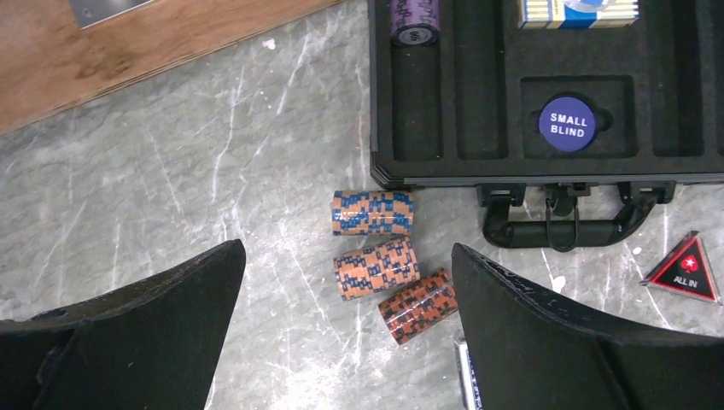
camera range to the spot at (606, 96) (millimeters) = 304
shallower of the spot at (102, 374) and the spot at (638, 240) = spot at (102, 374)
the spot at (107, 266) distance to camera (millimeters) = 348
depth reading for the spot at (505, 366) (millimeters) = 95
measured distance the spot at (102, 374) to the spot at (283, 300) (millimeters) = 281
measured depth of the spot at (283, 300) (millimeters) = 344
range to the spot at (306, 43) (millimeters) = 354
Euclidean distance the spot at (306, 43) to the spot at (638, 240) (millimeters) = 364
